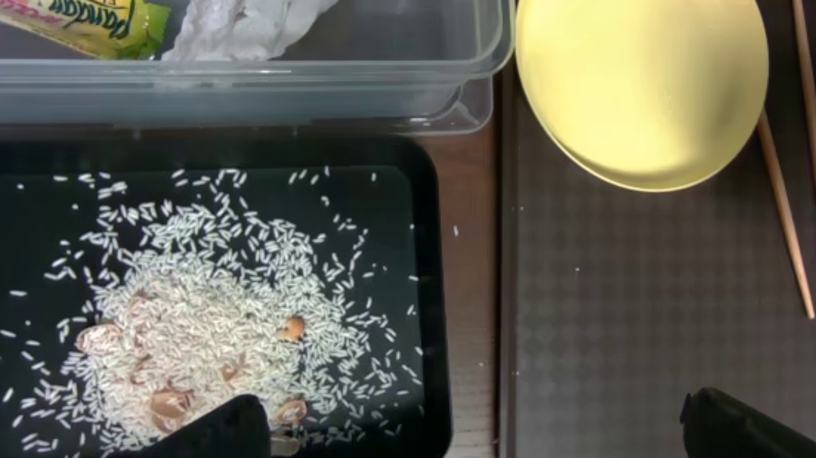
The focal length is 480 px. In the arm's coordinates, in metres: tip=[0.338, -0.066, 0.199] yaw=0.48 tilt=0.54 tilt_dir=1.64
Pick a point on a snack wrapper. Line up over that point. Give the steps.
Snack wrapper: pixel (86, 15)
Where the gripper would land: (391, 313)
Gap right in the image ≈ -0.160 m
Gap up in the image ≈ 0.156 m
Image right, in the arm's axes = (cos(yaw), sin(yaw)) = (cos(0.48), sin(0.48)) = (0.887, 0.462)
Image up, in the arm's axes = (-sin(yaw), cos(yaw)) = (-0.462, 0.887)
Move = gap right × image right + gap up × image up = -0.160 × (0.887, 0.462) + 0.156 × (-0.462, 0.887) = (-0.214, 0.064) m
Target = tip + move = (0.338, -0.066) + (-0.214, 0.064) = (0.124, -0.002) m
Distance to move = √((-0.214)² + 0.064²) = 0.223 m
Lined up to begin with (within 0.02 m)? 0.223 ≥ 0.02, so no
